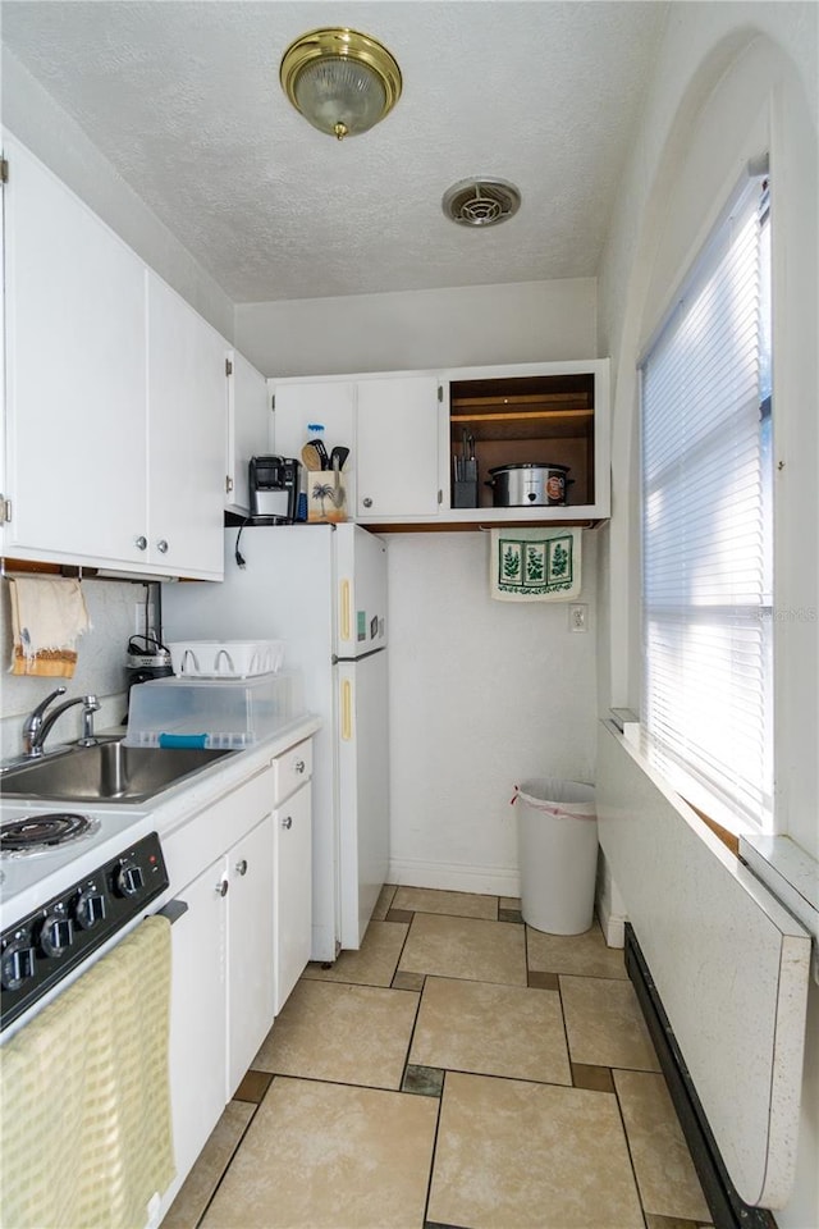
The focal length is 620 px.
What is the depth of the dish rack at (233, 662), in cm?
202.1
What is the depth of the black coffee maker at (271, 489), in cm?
234.4
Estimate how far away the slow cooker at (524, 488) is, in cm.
241.6
